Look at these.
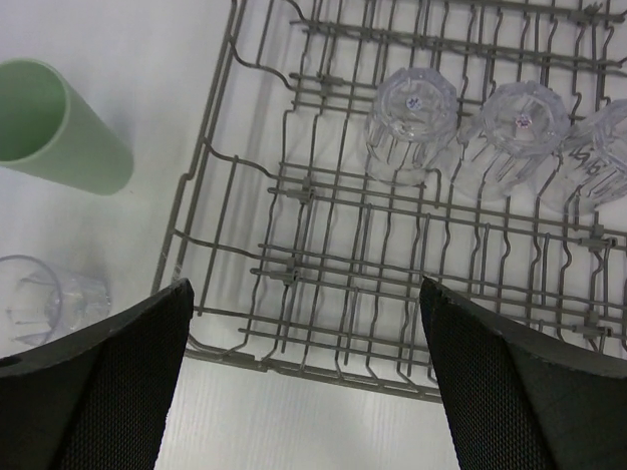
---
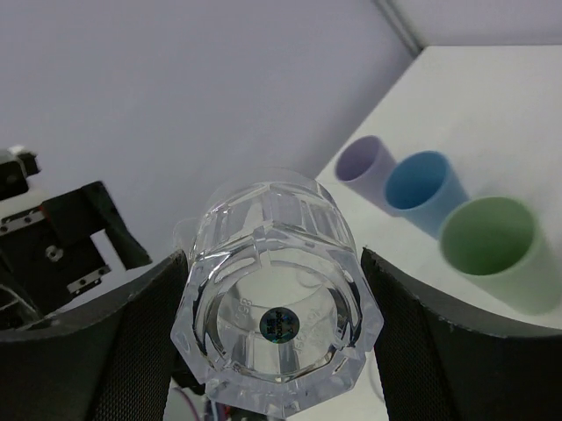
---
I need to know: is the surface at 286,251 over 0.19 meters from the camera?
no

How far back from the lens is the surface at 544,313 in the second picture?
0.356 meters

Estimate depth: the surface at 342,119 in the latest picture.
0.837 meters

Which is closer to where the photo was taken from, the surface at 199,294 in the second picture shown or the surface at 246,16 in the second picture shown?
the surface at 199,294 in the second picture shown

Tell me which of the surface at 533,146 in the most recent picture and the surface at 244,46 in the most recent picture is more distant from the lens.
the surface at 244,46 in the most recent picture

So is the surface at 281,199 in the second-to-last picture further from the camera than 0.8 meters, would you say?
no

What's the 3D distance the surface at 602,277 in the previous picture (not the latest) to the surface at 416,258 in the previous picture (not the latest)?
0.178 meters

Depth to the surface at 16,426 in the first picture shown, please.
0.060 meters

